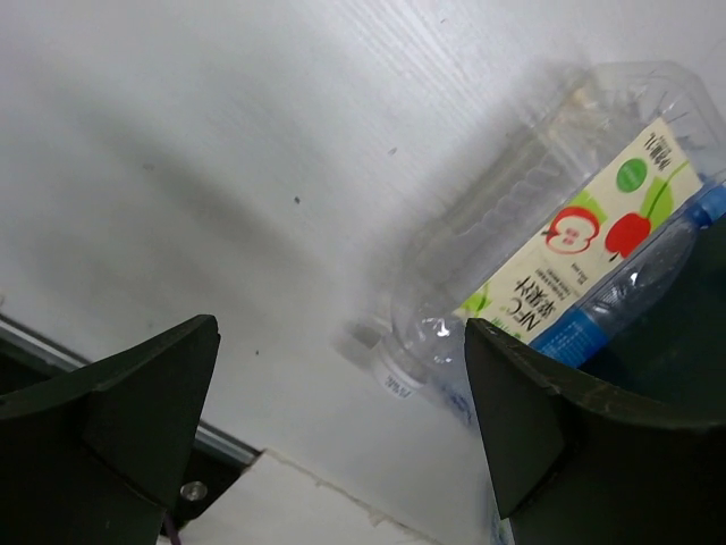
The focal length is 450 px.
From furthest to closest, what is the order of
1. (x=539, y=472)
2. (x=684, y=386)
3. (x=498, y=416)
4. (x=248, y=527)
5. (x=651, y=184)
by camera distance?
(x=248, y=527) > (x=684, y=386) > (x=651, y=184) > (x=498, y=416) > (x=539, y=472)

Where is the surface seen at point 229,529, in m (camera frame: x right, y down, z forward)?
(-0.108, 0.219, 0.383)

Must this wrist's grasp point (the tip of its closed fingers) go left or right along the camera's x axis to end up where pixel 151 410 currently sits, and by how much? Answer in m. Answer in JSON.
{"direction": "left", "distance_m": 0.042}

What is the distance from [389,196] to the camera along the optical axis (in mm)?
287

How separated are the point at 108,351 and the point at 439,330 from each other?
0.220 m

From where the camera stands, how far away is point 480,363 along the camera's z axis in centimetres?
13.1

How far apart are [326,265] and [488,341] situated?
0.613 ft

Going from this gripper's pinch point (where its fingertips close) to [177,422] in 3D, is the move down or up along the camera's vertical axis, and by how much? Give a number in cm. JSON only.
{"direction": "down", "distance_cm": 2.2}

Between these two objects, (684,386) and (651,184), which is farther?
(684,386)

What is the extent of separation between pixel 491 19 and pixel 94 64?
0.721ft

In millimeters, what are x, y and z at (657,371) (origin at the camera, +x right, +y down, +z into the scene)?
(201, 63, 292)

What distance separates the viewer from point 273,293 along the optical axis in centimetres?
30.1

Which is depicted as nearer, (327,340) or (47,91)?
(47,91)

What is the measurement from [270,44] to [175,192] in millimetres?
100

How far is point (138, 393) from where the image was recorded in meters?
0.097

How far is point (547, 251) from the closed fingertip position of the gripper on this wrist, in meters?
0.134

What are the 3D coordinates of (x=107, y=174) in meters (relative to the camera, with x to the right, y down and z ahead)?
(-0.142, -0.059, 0.253)

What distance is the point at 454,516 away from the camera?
42.9cm

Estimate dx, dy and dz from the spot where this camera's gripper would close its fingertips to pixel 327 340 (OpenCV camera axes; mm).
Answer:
(-14, 29, 174)

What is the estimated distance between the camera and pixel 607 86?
28.2cm

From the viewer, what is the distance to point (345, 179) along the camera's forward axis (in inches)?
10.94

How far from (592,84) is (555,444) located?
0.275 metres

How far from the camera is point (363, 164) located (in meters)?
0.276

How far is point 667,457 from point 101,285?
300 millimetres

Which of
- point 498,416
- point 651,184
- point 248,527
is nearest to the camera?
point 498,416

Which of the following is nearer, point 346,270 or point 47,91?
point 47,91

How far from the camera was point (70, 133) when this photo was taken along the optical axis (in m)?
0.242
